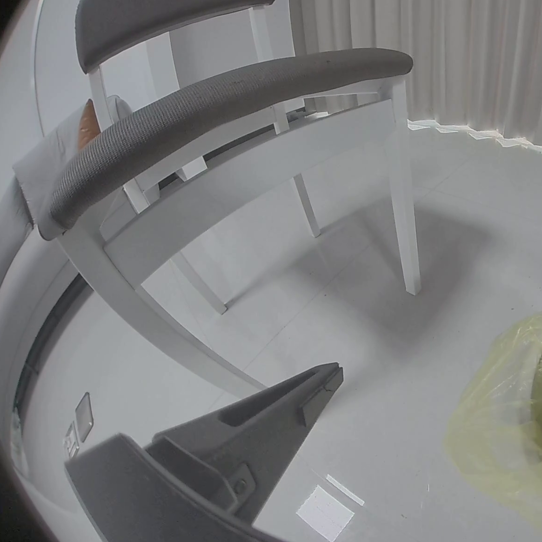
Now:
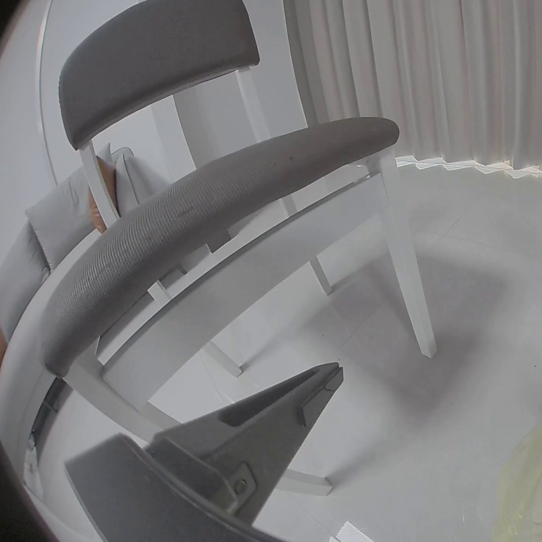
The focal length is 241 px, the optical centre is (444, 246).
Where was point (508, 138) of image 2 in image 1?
[502, 108]
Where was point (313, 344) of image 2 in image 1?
[300, 281]
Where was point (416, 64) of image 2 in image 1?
[418, 25]
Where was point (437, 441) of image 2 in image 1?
[418, 371]
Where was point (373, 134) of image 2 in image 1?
[392, 60]
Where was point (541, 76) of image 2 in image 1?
out of view
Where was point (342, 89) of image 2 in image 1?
[340, 45]
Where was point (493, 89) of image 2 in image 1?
[493, 58]
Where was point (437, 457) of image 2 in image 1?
[418, 386]
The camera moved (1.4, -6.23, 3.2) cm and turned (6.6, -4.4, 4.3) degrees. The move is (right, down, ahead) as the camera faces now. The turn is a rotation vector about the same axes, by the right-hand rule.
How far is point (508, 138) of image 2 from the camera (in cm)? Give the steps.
Match in image 1: (502, 108)
Lens distortion: too large to triangulate
Depth ≈ 119.1 cm
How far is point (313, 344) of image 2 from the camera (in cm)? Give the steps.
Match in image 1: (300, 281)
Lens distortion: too large to triangulate
Depth ≈ 51.7 cm
